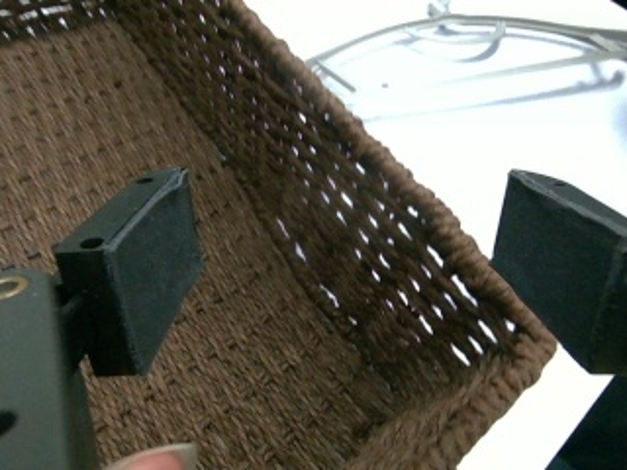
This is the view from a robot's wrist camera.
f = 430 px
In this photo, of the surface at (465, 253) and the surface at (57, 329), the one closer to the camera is the surface at (57, 329).
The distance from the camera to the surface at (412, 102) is 35 cm.
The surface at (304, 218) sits 22 cm from the camera.
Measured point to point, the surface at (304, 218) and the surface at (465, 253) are 10 cm apart.
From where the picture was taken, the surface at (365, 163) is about 15 cm away.
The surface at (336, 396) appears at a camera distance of 22 cm.
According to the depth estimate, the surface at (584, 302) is 8 cm from the camera.
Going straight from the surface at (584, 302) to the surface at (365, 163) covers 9 cm.
